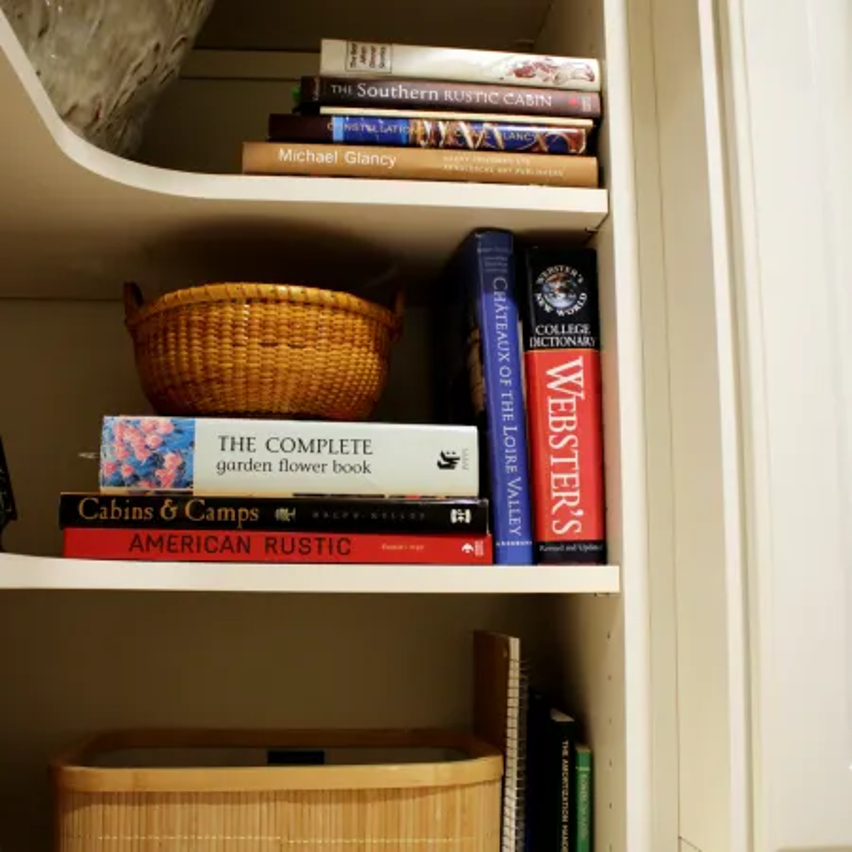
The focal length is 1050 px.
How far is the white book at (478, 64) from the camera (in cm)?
93.3
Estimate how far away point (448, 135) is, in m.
0.91
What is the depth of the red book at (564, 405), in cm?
91.2
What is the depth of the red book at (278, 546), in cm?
86.0
